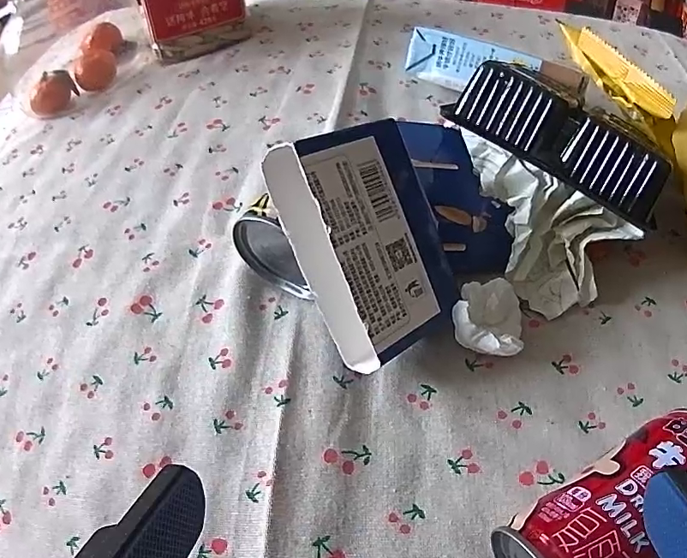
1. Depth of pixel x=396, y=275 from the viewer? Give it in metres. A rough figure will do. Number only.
0.20
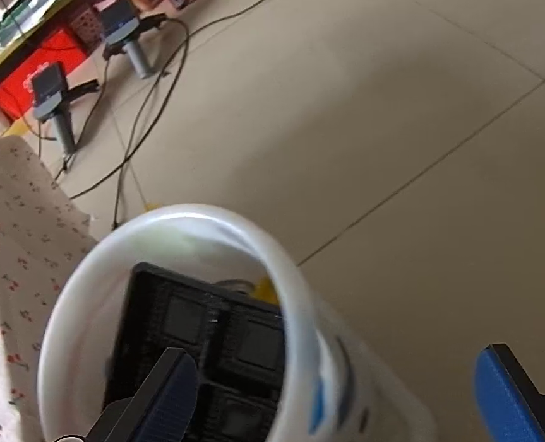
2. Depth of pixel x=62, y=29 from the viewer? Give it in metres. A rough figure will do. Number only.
1.04
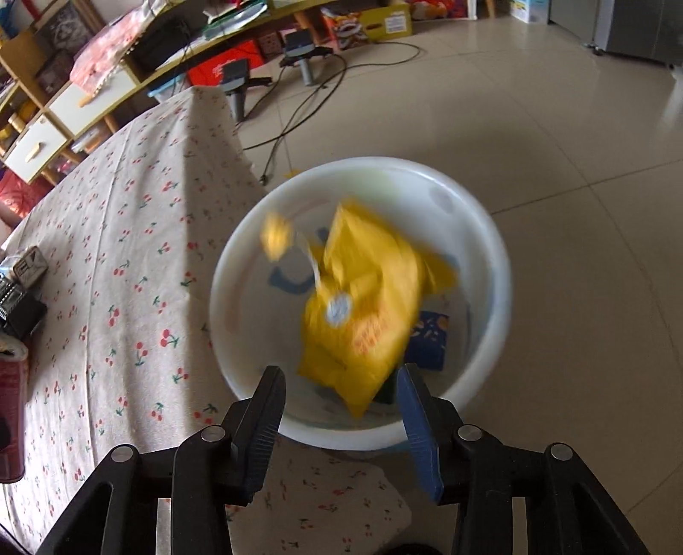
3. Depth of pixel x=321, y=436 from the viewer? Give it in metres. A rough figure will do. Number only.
0.15
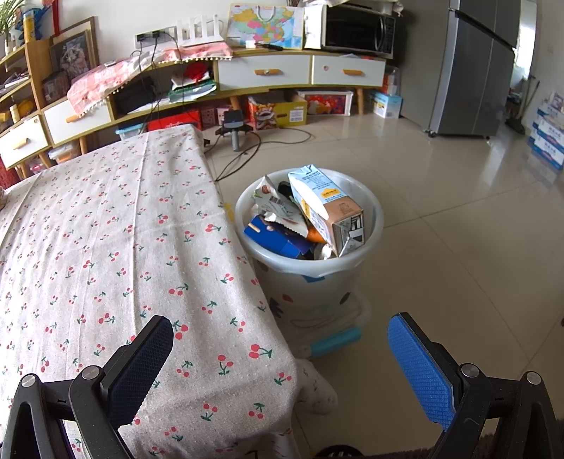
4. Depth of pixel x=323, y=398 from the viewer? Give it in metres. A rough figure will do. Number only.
0.23
